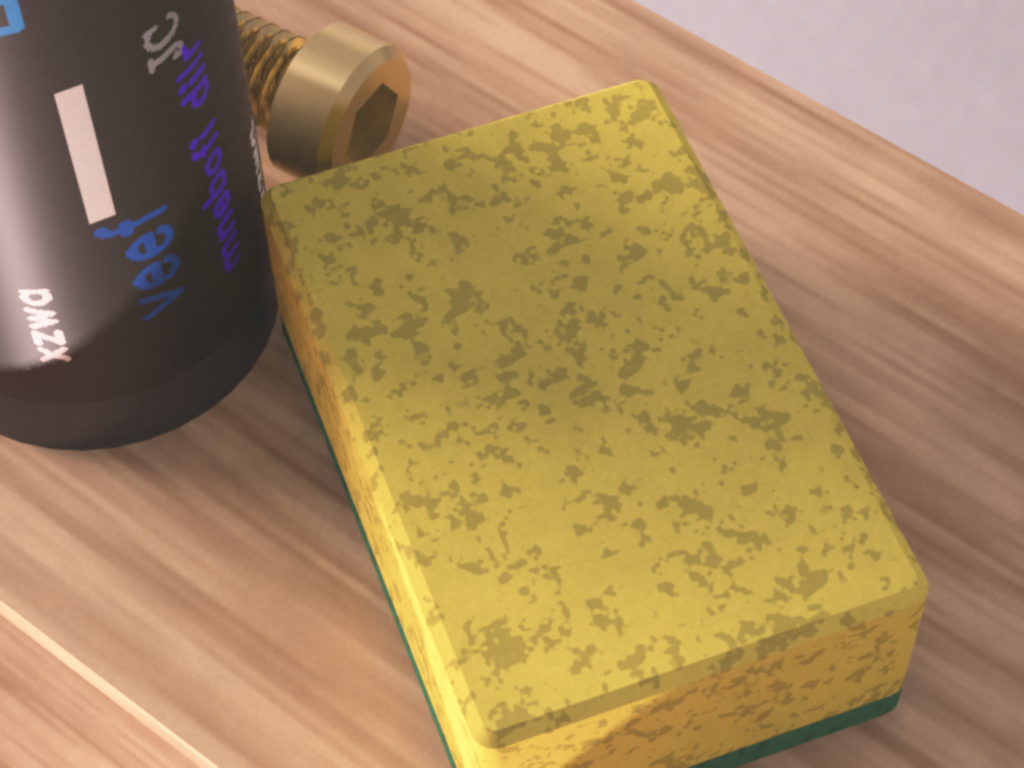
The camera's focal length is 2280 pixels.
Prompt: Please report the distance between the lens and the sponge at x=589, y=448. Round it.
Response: 36 centimetres.

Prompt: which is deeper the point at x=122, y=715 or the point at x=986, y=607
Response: The point at x=122, y=715.

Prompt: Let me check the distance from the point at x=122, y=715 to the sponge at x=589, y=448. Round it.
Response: 34 centimetres.

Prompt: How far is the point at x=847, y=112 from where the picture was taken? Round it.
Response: 202 centimetres.

